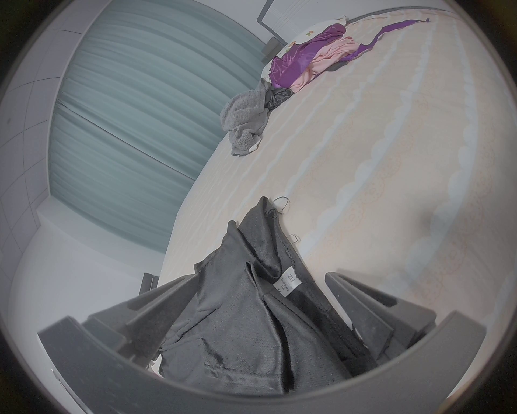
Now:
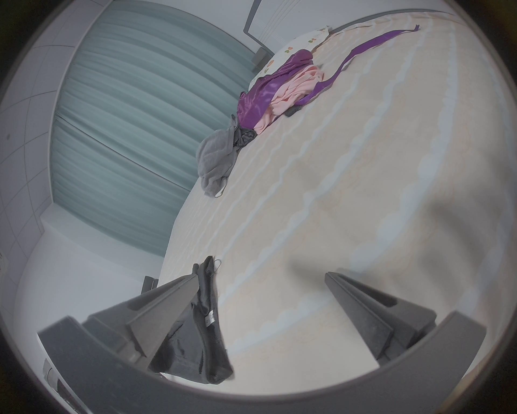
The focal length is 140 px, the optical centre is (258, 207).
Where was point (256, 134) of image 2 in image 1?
[293, 92]
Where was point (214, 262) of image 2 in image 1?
[274, 202]
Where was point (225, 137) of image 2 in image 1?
[256, 96]
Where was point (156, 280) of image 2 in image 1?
[156, 277]
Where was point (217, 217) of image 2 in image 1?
[258, 165]
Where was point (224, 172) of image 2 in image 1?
[256, 129]
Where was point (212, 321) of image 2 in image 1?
[294, 285]
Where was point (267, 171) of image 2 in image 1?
[332, 100]
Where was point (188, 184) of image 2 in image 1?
[194, 173]
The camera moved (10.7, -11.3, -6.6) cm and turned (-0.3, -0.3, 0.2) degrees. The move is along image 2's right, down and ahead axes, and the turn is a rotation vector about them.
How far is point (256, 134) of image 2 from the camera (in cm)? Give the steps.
Match in image 1: (293, 92)
Lens distortion: too large to triangulate
Depth: about 39.5 cm
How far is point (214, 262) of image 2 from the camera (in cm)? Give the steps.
Match in image 1: (274, 202)
Lens distortion: small
Corrected for the turn = (274, 202) rotated by (0.3, 0.3, -0.2) degrees = (275, 201)
Parallax in x = 275 - 214 = 61 px
Pixels from centre = 275 - 258 = 17 px
Depth = (focal length * move right - pixels from centre * move ahead) / parallax = (140 * 10.7 - 17 * (-6.6)) / 61 = (1498 - (-112.2)) / 61 = 1610.2 / 61 = 26.4 cm
